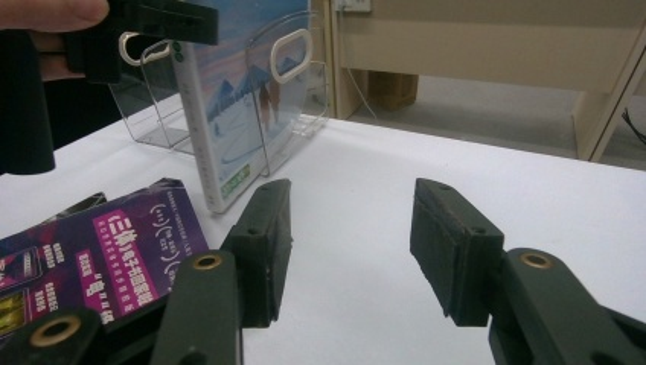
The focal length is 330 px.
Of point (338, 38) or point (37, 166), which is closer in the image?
point (37, 166)

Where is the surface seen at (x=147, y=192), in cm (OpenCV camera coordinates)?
(-16.7, 0.9, 31.5)

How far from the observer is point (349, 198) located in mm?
326

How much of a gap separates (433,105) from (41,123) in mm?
2066

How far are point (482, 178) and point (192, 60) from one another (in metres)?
0.287

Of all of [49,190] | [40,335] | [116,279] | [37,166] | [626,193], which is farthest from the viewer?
[49,190]

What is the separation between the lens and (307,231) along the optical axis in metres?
0.293

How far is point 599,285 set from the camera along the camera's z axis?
230 mm

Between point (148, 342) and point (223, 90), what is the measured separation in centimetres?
24.5

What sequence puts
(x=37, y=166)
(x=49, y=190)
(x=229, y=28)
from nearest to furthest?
(x=37, y=166)
(x=229, y=28)
(x=49, y=190)

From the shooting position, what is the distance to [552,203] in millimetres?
300

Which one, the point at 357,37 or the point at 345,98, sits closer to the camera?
the point at 357,37

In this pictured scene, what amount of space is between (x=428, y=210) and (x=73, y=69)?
0.224 metres

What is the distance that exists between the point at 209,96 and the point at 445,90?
2.214 meters

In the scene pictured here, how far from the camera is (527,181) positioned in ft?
1.076

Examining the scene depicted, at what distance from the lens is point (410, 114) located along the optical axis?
194.2cm

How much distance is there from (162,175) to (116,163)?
0.262ft

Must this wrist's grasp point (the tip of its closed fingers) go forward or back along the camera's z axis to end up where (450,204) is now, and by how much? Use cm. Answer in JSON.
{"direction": "back", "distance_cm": 2.9}

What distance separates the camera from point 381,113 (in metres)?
1.988

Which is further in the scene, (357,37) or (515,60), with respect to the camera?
(357,37)

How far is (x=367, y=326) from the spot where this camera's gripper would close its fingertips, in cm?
14.0

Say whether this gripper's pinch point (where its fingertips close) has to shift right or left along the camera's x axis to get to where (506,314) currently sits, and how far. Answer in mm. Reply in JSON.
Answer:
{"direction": "right", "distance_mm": 28}

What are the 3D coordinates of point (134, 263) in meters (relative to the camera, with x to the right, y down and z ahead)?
(-0.143, 0.062, 0.251)

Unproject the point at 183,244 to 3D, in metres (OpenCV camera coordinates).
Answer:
(-0.110, 0.049, 0.263)

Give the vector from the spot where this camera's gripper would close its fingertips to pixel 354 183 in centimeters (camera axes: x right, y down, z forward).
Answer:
(2.4, -0.6, 23.3)

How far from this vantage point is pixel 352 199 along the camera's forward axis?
1.064 feet

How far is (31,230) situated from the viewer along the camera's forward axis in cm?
28.8
